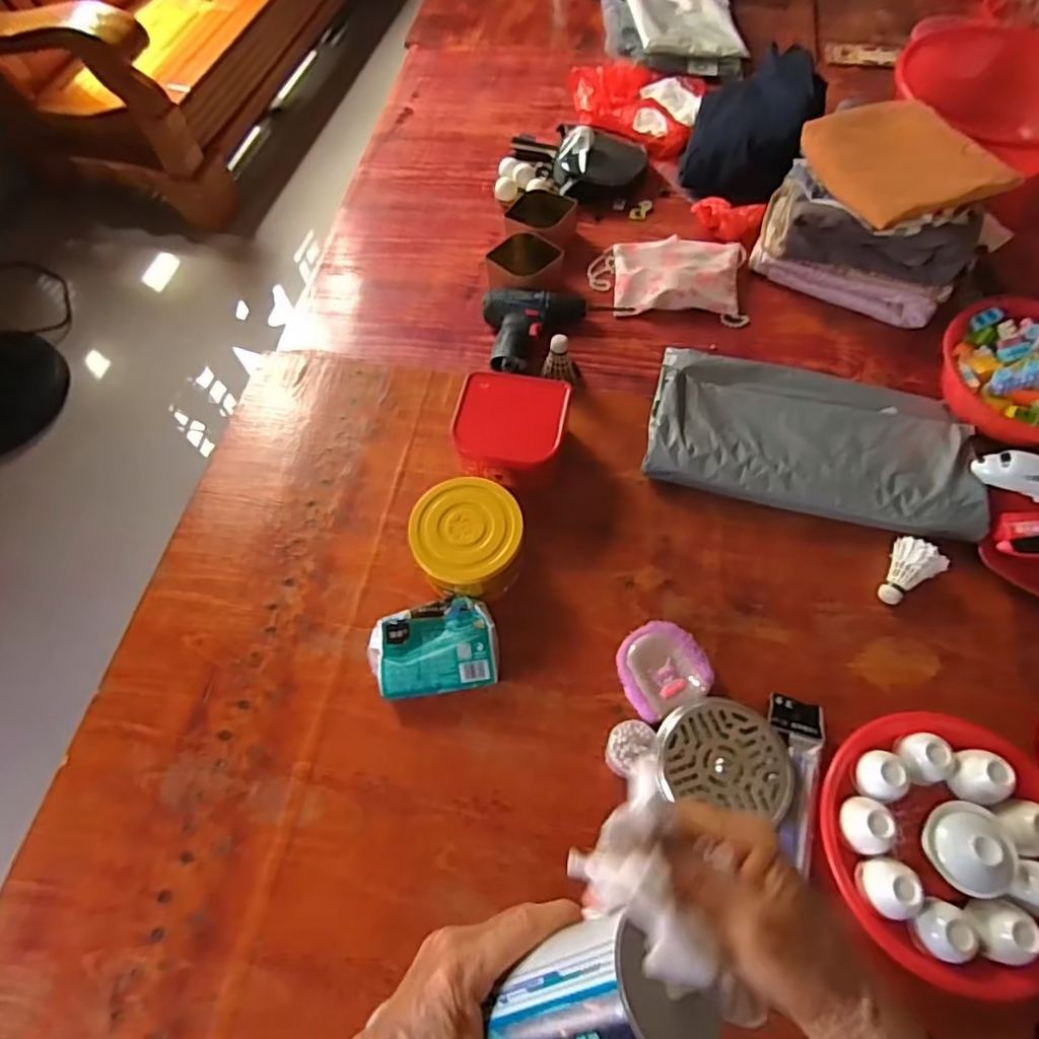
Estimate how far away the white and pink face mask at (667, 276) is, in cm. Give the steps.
Edge pixels: (586, 273), (738, 286)
Physical size ~ 25.5 cm
Apparent size = sqrt((738 - 586)**2 + (286 - 273)**2) = 153 px
Focal length ~ 620 px
Depth = focal length * physical size / apparent size = 620 * 25.5 / 153 = 103.3 cm
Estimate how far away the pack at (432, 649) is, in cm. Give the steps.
Edge pixels: (367, 648), (498, 648)
Physical size ~ 16.1 cm
Apparent size = 498 - 367 = 131 px
Depth = focal length * physical size / apparent size = 620 * 16.1 / 131 = 76.2 cm
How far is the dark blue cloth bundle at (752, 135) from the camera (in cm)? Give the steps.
Edge pixels: (793, 45), (699, 199)
Physical size ~ 32.0 cm
Apparent size = sqrt((793 - 699)**2 + (199 - 45)**2) = 180 px
Depth = focal length * physical size / apparent size = 620 * 32.0 / 180 = 110.2 cm
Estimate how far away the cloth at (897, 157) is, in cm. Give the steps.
Edge pixels: (802, 130), (1022, 181)
Physical size ~ 32.0 cm
Apparent size = sqrt((1022 - 802)**2 + (181 - 130)**2) = 226 px
Depth = focal length * physical size / apparent size = 620 * 32.0 / 226 = 87.8 cm
